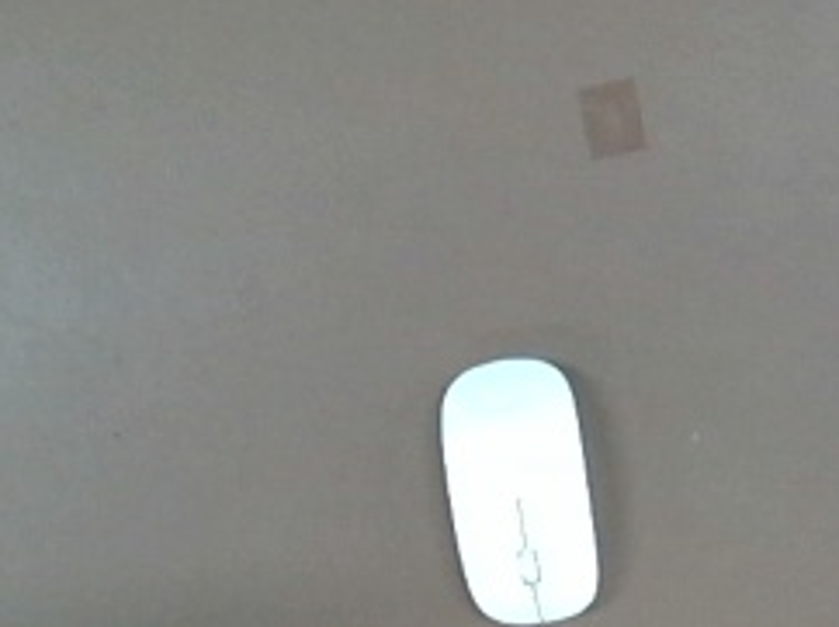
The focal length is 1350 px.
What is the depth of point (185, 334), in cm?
57.4
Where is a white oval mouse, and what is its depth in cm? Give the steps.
Pixel: (518, 483)
Endpoints: (500, 363), (537, 620)
Apparent span = sqrt((537 - 500)^2 + (620 - 363)^2) = 260 px
Physical span: about 10.9 cm
Depth = focal length * physical span / apparent span = 1350 * 10.9 / 260 = 56.6 cm
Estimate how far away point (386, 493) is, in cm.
57.9
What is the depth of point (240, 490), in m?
0.581
